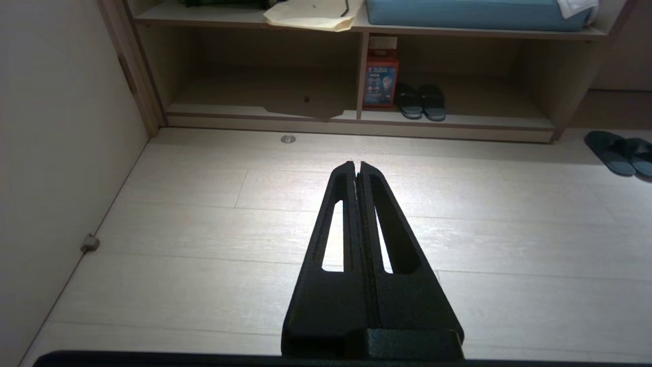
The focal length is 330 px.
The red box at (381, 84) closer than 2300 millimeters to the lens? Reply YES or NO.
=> YES
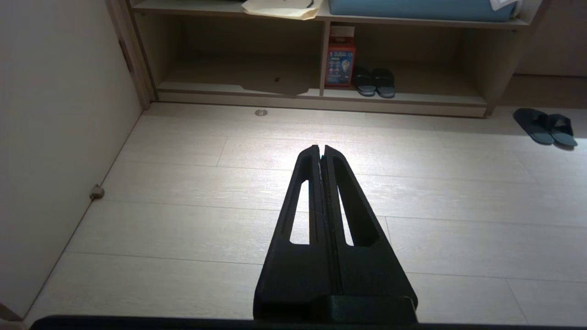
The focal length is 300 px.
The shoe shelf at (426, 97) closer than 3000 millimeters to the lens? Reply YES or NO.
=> YES
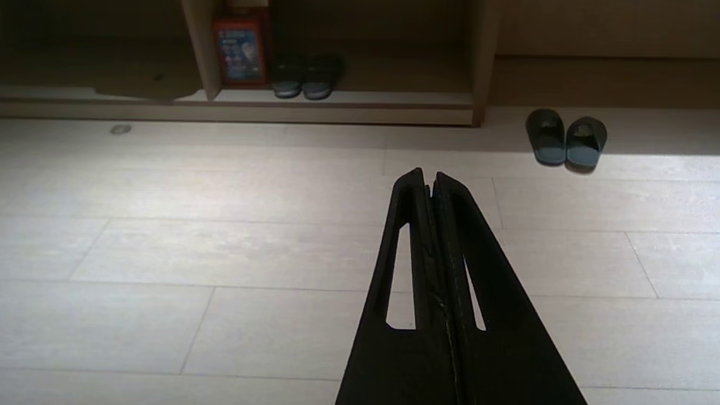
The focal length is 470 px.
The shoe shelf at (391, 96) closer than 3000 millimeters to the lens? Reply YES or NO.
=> YES
